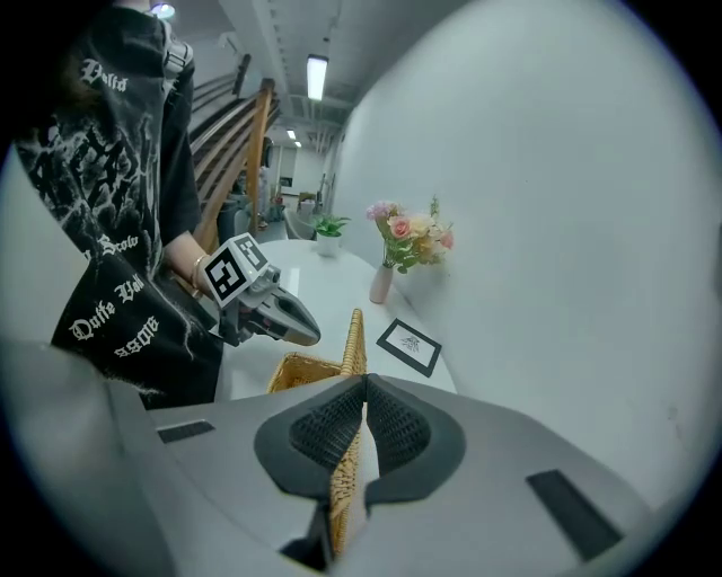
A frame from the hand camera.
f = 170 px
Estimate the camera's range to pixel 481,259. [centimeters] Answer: 35.1 cm.
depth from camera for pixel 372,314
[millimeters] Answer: 521 mm.
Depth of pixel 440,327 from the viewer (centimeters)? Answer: 46.1 cm.
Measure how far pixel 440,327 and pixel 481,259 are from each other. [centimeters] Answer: 21.7 cm.
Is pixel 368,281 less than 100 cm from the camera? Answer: Yes.
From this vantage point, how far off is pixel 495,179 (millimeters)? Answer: 295 mm.
